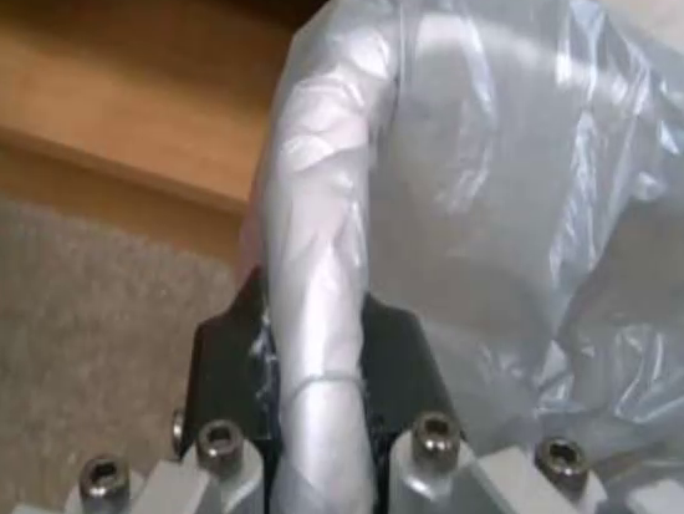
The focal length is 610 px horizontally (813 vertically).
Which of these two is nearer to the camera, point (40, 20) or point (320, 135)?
point (320, 135)

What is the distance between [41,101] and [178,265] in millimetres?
140

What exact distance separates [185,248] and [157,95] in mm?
96

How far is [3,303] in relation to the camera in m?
0.407

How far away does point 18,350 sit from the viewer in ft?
1.299

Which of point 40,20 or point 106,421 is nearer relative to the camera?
point 106,421

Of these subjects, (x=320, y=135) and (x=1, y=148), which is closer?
(x=320, y=135)

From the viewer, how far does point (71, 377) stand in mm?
401

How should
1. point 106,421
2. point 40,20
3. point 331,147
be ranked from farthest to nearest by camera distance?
1. point 40,20
2. point 106,421
3. point 331,147

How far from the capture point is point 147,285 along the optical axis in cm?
45.4

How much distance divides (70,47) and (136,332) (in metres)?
0.186

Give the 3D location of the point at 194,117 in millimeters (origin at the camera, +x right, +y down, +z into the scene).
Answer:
(-119, -85, 478)

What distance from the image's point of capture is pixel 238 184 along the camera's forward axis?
457mm

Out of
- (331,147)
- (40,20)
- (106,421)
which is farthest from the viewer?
(40,20)

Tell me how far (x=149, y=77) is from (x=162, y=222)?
0.307ft

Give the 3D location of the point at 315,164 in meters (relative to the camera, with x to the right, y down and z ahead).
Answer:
(-0.006, -0.014, 0.125)

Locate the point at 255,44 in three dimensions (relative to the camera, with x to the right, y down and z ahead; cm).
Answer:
(-8.0, -14.7, 55.2)

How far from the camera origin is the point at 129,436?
1.307ft

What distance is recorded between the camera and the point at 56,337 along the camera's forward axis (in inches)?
16.13

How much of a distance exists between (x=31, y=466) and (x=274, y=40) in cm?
34.9

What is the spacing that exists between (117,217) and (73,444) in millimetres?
141

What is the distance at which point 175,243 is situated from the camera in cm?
47.6

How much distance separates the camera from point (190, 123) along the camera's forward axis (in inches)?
18.58
